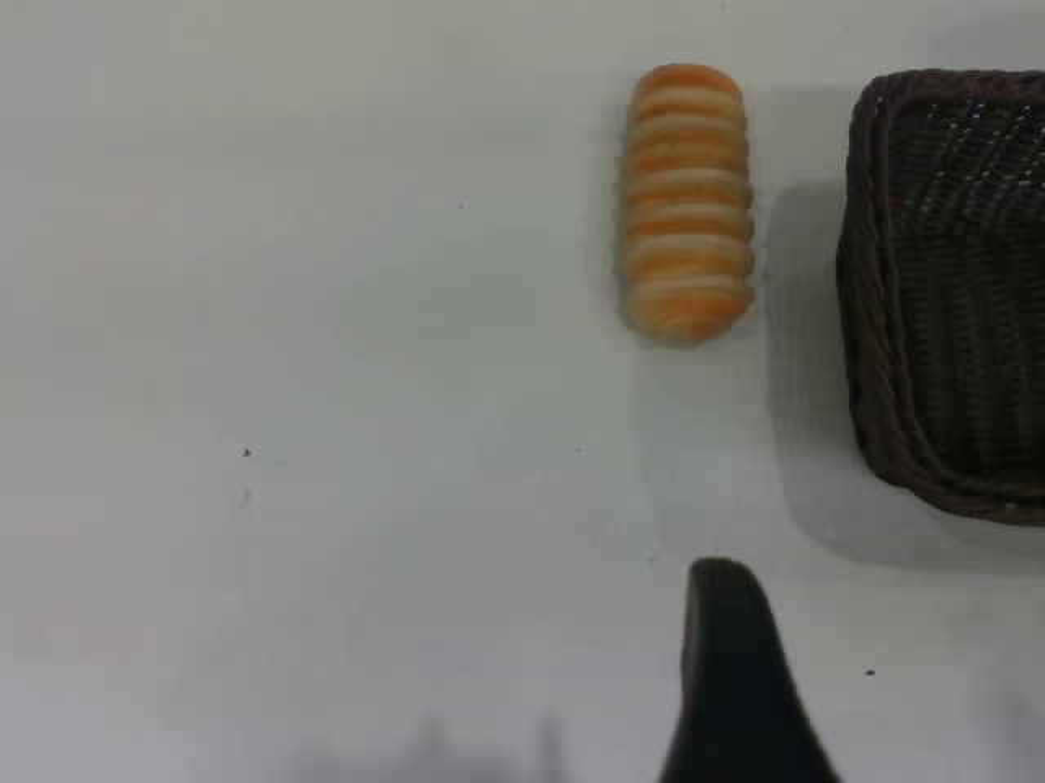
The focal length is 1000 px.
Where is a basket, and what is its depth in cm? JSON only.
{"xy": [941, 245], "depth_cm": 51.2}
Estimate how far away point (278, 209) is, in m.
0.509
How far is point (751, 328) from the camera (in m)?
0.500
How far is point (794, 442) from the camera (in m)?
0.482
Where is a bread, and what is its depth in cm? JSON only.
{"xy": [688, 261], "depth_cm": 46.8}
